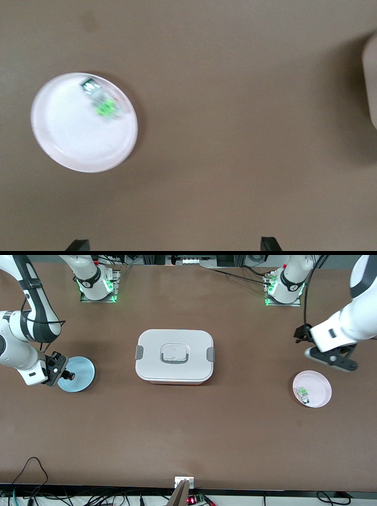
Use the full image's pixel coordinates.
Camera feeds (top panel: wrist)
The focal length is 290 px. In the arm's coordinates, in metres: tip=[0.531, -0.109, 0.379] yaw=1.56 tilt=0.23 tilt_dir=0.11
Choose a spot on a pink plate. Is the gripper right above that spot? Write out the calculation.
Pink plate: at (65, 142)
Going straight down, the gripper lands at: (183, 102)
Error right in the picture ≈ -0.223 m
Error up in the picture ≈ -0.067 m
Picture right, in the arm's axes = (cos(yaw), sin(yaw)) = (cos(1.56), sin(1.56)) = (0.011, 1.000)
Picture up, in the arm's axes = (-sin(yaw), cos(yaw)) = (-1.000, 0.011)
Move = error right × picture right + error up × picture up = -0.223 × (0.011, 1.000) + (-0.067) × (-1.000, 0.011) = (0.065, -0.224) m
New position = tip + move = (0.531, -0.109) + (0.065, -0.224) = (0.596, -0.333) m
Length of the move = √(0.065² + (-0.224)²) = 0.233 m
Lined up (within 0.02 m)? 0.233 ≥ 0.02, so no
